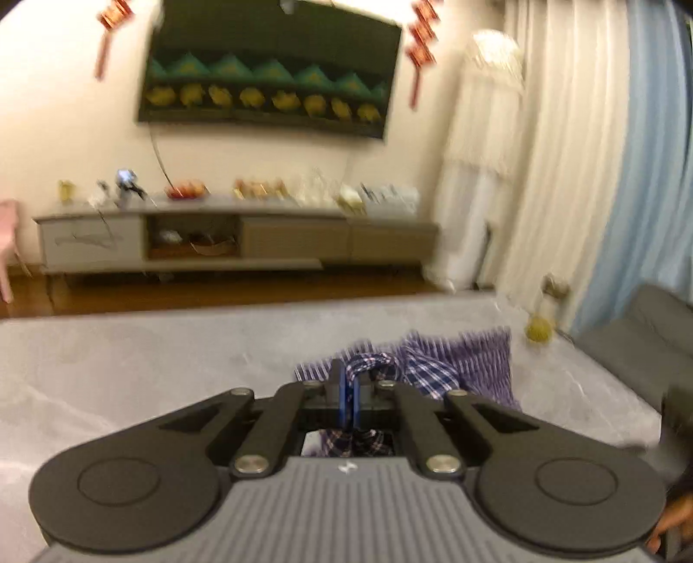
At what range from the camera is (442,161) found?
211.8cm

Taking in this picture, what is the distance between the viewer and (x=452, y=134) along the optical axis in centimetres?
182.1

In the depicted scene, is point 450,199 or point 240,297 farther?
point 450,199

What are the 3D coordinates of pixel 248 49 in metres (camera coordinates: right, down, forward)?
(-0.527, -1.275, 1.267)

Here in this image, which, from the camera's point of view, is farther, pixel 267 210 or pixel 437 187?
pixel 437 187

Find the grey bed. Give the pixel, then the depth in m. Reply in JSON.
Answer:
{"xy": [152, 369], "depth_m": 0.399}

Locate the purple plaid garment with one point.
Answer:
(438, 369)

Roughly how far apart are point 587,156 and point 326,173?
5.261 feet

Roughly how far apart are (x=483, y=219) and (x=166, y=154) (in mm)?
1964

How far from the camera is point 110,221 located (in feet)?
3.902

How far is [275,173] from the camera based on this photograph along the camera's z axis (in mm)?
1769

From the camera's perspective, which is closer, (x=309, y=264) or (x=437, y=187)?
(x=309, y=264)

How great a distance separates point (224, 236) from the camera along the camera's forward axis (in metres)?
1.668

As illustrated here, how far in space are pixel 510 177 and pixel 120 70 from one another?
2.459 meters

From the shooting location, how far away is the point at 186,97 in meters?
1.277

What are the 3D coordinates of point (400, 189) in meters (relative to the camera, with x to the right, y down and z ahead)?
(0.342, -0.698, 2.074)

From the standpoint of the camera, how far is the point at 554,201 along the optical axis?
1612 millimetres

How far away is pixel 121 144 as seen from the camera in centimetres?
131.1

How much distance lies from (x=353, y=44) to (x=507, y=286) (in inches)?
71.04
